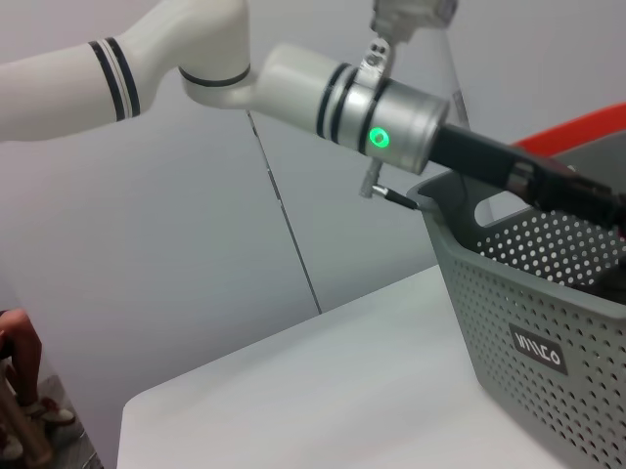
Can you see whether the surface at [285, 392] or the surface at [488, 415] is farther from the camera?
surface at [285, 392]
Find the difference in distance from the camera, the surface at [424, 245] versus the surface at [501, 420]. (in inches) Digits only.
17.2
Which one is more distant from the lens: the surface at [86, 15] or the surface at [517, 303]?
surface at [86, 15]
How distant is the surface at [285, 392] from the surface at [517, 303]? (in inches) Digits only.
13.7
